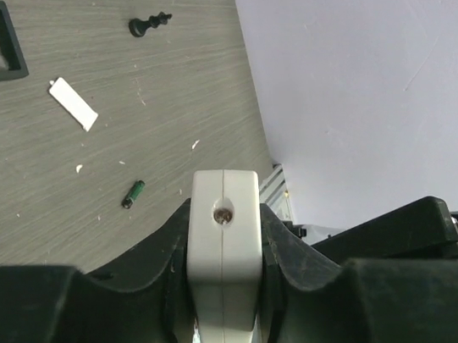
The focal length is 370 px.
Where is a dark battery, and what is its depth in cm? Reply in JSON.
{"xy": [137, 187], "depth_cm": 47.5}
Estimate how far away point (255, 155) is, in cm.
80.6
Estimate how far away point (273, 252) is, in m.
0.089
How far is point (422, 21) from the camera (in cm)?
68.7
